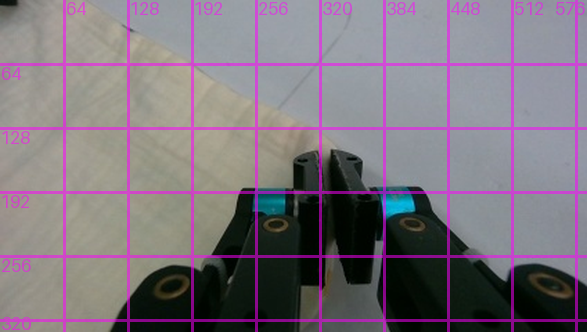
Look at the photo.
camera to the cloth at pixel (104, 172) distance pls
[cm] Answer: 13.5 centimeters
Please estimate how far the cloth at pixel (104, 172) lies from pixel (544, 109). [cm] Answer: 18.3 centimeters
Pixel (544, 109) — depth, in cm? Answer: 11.3 centimeters
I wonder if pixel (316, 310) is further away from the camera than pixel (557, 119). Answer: nope
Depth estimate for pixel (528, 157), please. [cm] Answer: 10.7 centimeters
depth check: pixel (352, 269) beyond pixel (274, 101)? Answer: nope
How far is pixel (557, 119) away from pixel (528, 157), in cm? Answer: 2.0 centimeters
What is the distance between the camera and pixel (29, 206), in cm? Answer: 13.3 centimeters
